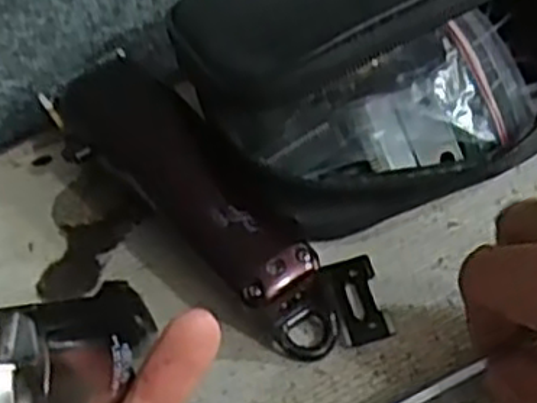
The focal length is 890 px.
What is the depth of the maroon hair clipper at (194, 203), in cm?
37.3
